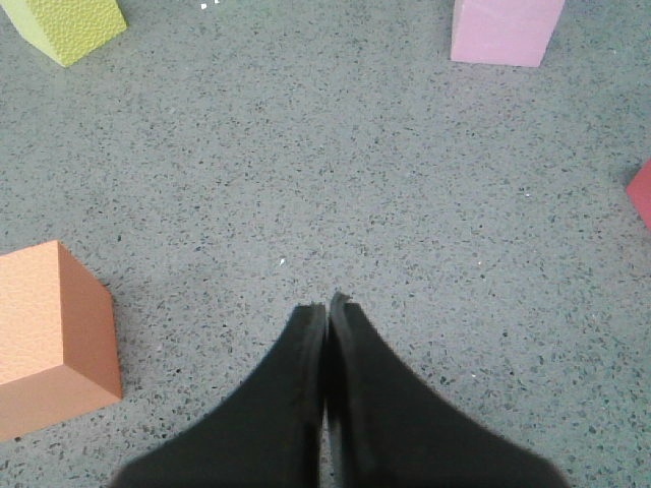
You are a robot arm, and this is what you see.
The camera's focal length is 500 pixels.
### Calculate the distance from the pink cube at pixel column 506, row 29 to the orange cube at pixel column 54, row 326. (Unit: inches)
12.5

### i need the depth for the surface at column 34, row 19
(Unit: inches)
13.7

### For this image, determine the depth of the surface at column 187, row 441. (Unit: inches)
2.5

